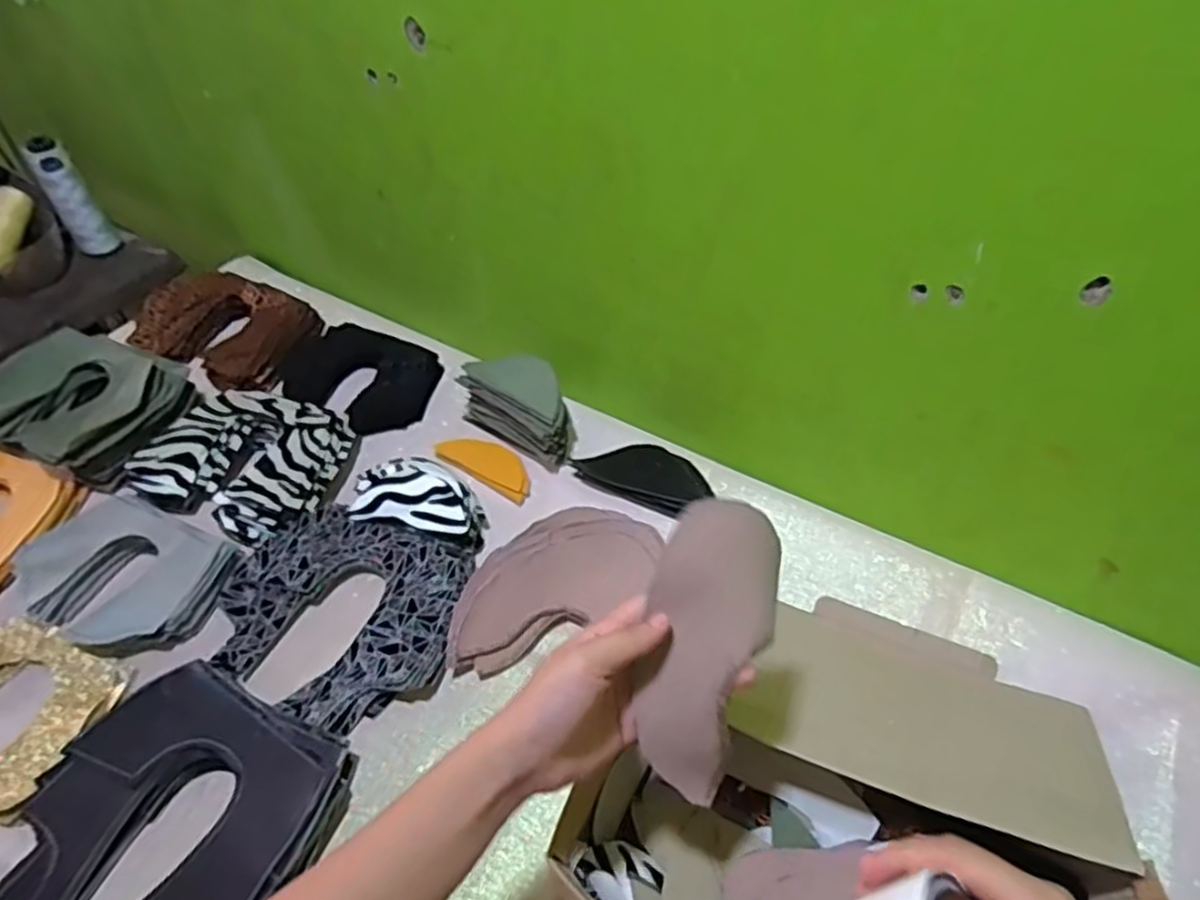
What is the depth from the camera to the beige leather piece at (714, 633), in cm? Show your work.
Edge pixels: (746, 503), (656, 774)
Actual size across the line of sight ≈ 16.5 cm
Size in pixels = √((746 - 656)² + (774 - 503)²) = 286 px
Focal length ≈ 730 px
Distance = focal length × actual size / size in pixels = 730 × 16.5 / 286 = 42.1 cm
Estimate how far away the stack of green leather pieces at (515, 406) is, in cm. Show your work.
Edge pixels: (461, 367), (574, 435)
Actual size across the line of sight ≈ 13.7 cm
Size in pixels = √((574 - 461)² + (435 - 367)²) = 132 px
Distance = focal length × actual size / size in pixels = 730 × 13.7 / 132 = 75.8 cm
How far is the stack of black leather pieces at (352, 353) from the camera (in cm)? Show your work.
Edge pixels: (289, 353), (424, 415)
Actual size across the line of sight ≈ 16.5 cm
Size in pixels = √((424 - 289)² + (415 - 353)²) = 149 px
Distance = focal length × actual size / size in pixels = 730 × 16.5 / 149 = 80.8 cm
